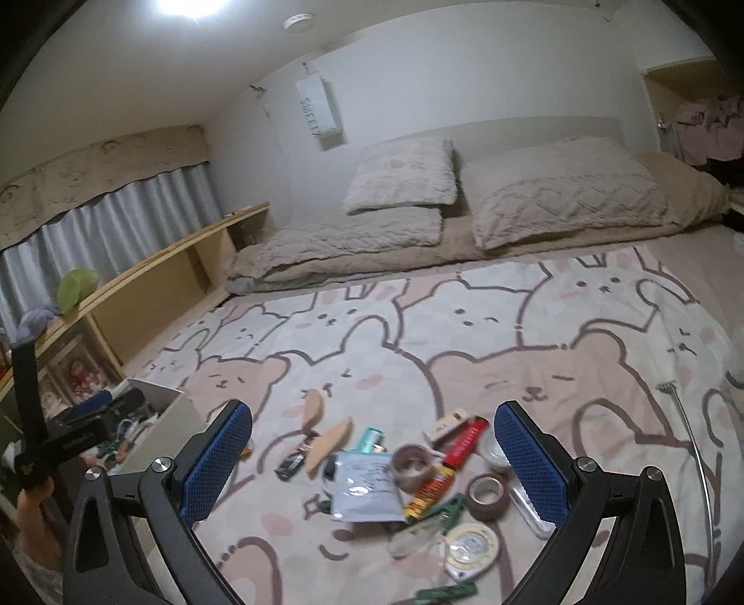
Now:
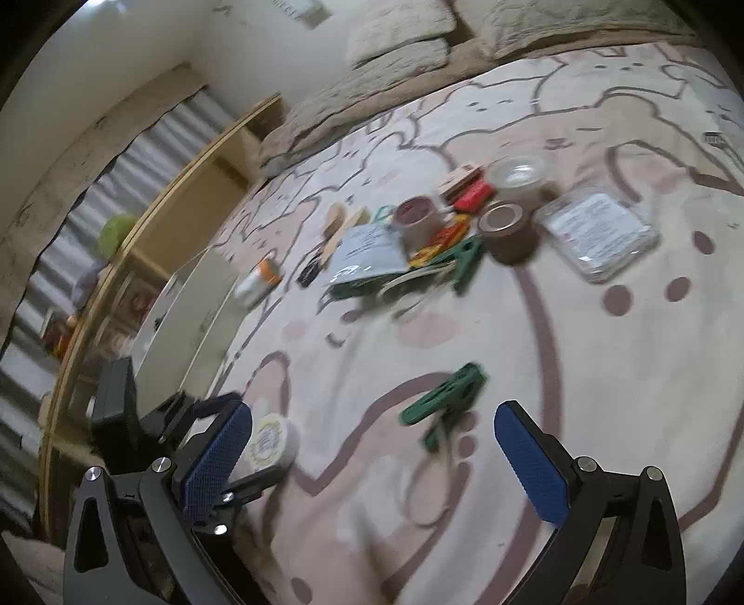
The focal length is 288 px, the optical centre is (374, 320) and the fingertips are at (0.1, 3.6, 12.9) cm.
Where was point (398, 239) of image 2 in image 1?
[394, 484]
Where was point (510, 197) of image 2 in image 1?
[493, 468]
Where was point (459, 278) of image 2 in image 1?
[446, 528]
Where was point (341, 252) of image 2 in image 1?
[342, 483]
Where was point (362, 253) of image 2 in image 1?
[366, 496]
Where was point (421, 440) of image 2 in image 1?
out of view
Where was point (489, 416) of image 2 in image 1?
out of view
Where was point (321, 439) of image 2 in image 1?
out of view
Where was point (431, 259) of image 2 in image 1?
[424, 512]
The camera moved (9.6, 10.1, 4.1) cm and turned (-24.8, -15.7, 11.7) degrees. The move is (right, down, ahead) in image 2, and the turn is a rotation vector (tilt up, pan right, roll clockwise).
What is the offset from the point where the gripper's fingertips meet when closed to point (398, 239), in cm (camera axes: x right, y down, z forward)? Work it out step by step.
Same point in image 1: (394, 484)
Lens distortion: too large to triangulate
Estimated depth ≈ 23.7 cm
Right of the camera ≈ 2.0 cm
Down from the camera ≈ -6.9 cm
From the fingertips = (right, down, depth) - fingertips = (2.0, -6.9, 23.7) - (0.1, 3.6, 12.9) = (1.9, -10.5, 10.8) cm
Between the fingers? no
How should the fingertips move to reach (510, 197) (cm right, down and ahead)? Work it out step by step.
Same point in image 1: (493, 468)
Lens distortion: too large to triangulate
Estimated depth ≈ 18.4 cm
Right of the camera ≈ 10.2 cm
Down from the camera ≈ -9.2 cm
From the fingertips = (right, down, depth) - fingertips = (10.2, -9.2, 18.4) - (0.1, 3.6, 12.9) = (10.1, -12.8, 5.5) cm
Between the fingers? no
